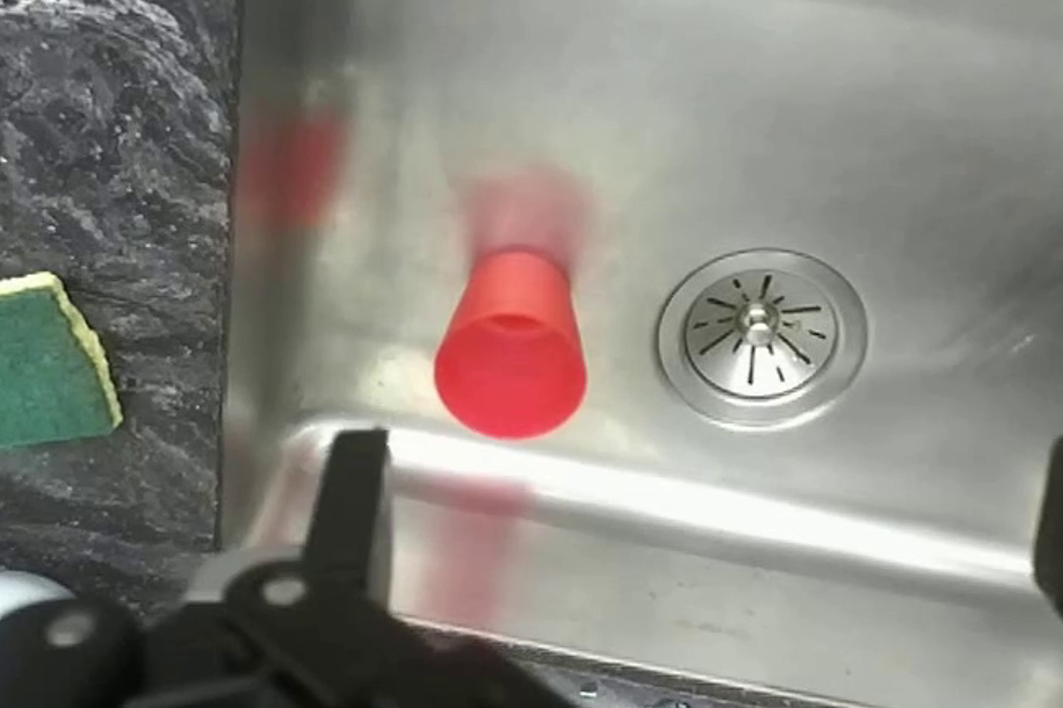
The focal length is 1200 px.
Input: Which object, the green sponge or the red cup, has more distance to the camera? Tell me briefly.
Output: The red cup is farther.
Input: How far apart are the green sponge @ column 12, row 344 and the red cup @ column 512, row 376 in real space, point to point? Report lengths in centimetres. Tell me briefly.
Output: Estimated: 23.3 centimetres.
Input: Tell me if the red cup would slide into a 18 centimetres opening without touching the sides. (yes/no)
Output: Yes
